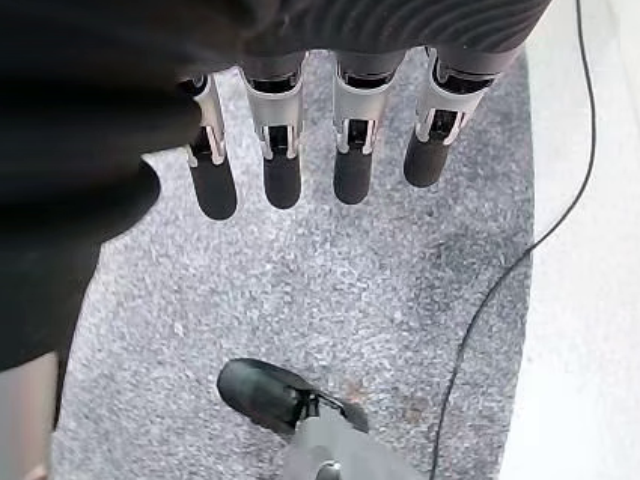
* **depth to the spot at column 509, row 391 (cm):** 60.9
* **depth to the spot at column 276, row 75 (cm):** 13.5
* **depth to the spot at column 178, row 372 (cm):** 57.9
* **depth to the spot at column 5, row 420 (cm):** 6.6
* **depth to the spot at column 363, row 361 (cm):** 61.0
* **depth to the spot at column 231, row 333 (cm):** 60.4
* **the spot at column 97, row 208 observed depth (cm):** 6.4
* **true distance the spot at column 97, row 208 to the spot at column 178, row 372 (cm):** 56.3
